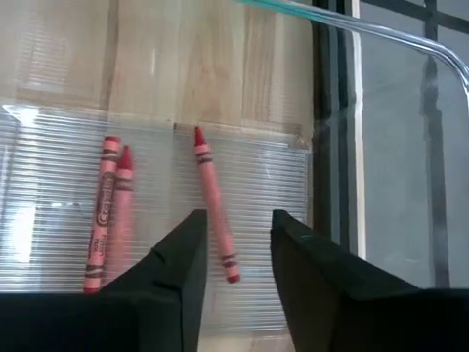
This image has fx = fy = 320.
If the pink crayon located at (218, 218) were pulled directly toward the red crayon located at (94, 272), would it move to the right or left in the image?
Left
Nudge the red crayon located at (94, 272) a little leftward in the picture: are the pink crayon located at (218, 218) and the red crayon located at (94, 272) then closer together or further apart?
Further apart
